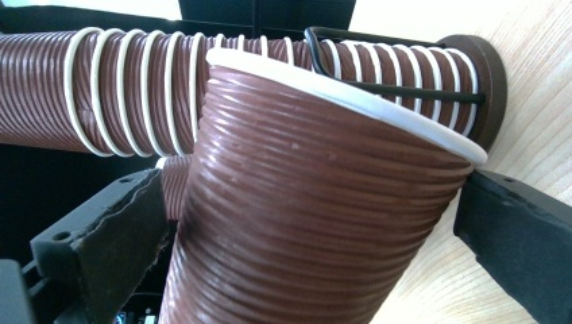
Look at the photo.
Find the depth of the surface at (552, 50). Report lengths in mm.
Its depth is about 160 mm.
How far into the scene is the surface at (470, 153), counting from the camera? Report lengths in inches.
Estimated at 3 in.
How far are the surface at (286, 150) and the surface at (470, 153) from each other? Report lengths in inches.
Around 2 in, point to point.
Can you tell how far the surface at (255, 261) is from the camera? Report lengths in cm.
It's roughly 8 cm from the lens.
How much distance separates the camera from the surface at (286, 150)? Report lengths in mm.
I'd say 63 mm.
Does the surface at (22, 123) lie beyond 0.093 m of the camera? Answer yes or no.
yes
